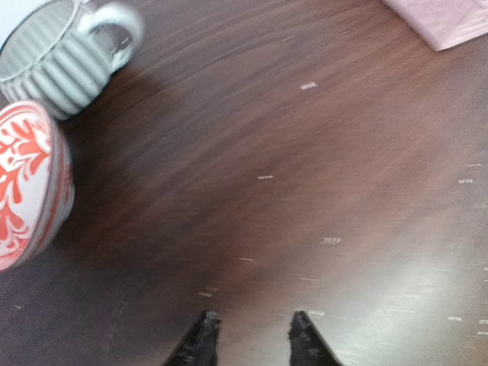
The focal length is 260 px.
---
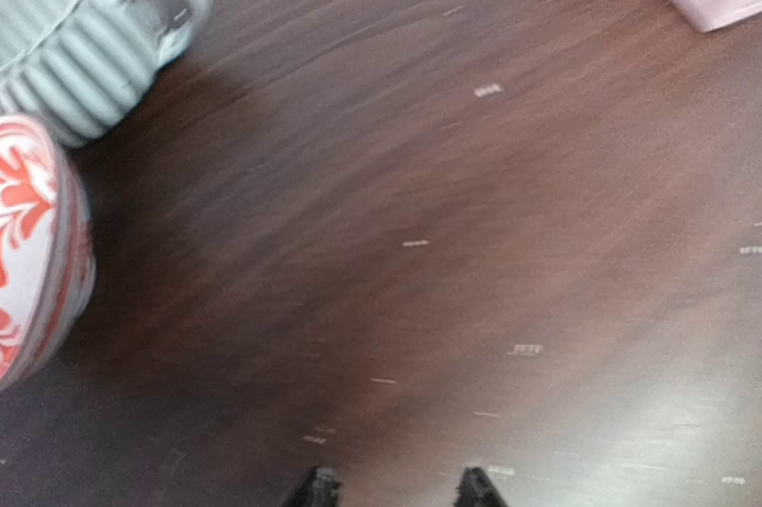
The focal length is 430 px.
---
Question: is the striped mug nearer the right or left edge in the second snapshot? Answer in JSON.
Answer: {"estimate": "left"}

